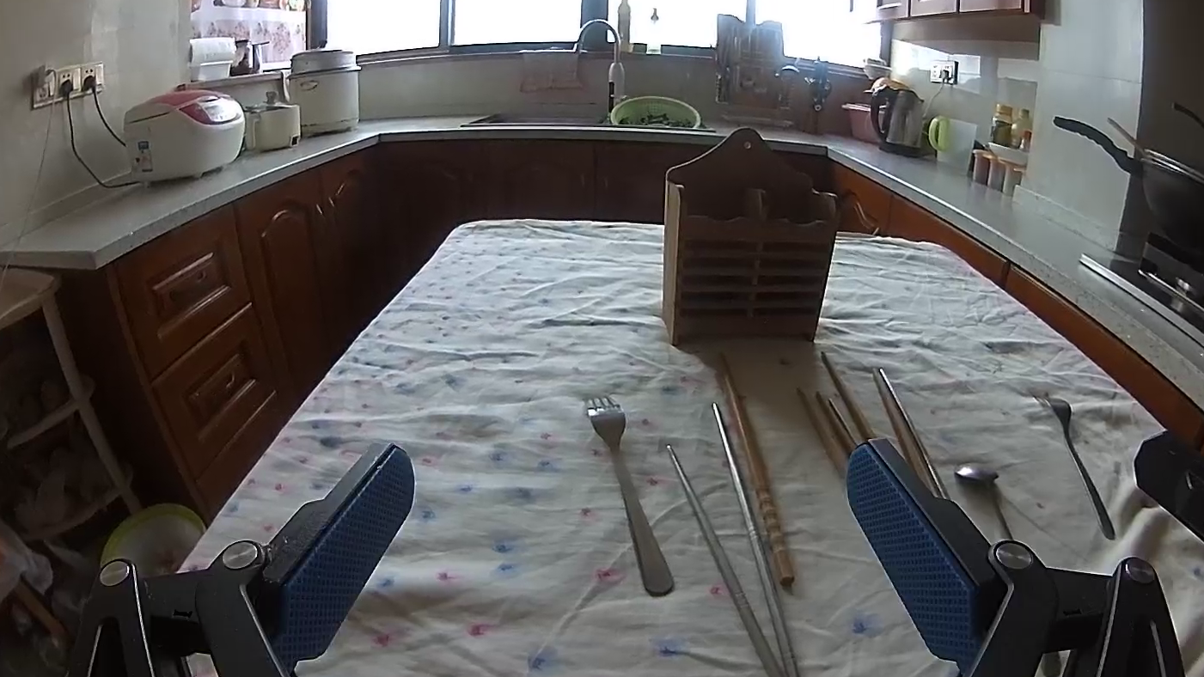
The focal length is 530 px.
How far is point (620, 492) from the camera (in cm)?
29.9
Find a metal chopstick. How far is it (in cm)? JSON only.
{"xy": [705, 524], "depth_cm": 27.5}
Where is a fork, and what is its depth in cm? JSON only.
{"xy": [605, 416], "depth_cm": 34.7}
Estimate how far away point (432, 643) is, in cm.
19.3
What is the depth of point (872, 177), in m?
1.21
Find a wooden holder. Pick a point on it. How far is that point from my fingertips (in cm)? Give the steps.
Where the fingertips would meet: pixel (623, 429), depth ≈ 13.1 cm
Wooden holder: pixel (748, 226), depth ≈ 43.4 cm
Forward = object depth − fingertip depth = 43.4 − 13.1 = 30.3 cm
Right of the fingertips ≈ 10.3 cm
Down from the fingertips ≈ -8.9 cm
Distance = √(forward² + right² + down²) = √(30.3² + 10.3² + (-8.9)²) = 33.2 cm
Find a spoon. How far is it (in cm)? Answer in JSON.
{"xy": [982, 478], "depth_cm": 28.8}
